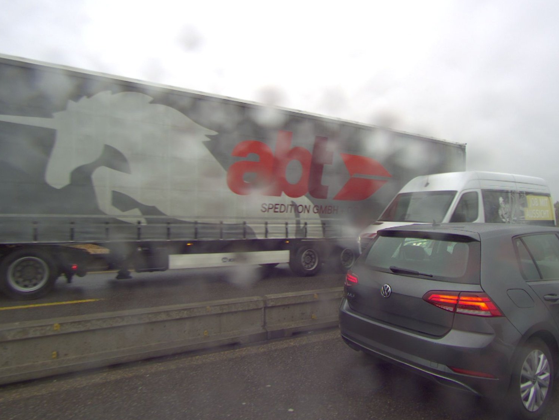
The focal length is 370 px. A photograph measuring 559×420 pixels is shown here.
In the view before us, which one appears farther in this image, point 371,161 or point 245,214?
point 371,161

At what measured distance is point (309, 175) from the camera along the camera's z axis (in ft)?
31.7

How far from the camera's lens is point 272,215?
906cm

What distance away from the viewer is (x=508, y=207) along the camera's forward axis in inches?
353

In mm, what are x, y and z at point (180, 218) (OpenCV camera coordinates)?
(-2125, 182, 7868)

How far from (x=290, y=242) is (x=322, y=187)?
64.0 inches

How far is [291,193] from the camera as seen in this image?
941 cm

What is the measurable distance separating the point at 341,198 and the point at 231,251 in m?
3.67

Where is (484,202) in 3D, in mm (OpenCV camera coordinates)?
(4679, -174, 8591)

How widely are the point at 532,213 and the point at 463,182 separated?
1907mm

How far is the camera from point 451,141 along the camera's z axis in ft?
41.8

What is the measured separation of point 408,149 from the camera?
11603mm

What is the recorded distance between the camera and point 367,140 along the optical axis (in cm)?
1063

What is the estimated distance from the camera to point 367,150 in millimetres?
10720

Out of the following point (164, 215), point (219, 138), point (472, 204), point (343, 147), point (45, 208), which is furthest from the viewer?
point (343, 147)

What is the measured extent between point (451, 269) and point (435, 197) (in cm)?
636

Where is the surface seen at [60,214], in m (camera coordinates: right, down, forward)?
(-3.99, 0.09, 6.68)

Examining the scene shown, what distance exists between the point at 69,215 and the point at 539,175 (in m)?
11.4

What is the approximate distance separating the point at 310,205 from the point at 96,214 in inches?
200

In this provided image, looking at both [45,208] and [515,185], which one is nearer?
[45,208]

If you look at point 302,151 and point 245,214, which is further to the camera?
point 302,151

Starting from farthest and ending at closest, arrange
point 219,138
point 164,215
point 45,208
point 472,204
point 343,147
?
1. point 343,147
2. point 472,204
3. point 219,138
4. point 164,215
5. point 45,208

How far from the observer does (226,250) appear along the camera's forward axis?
1102 cm
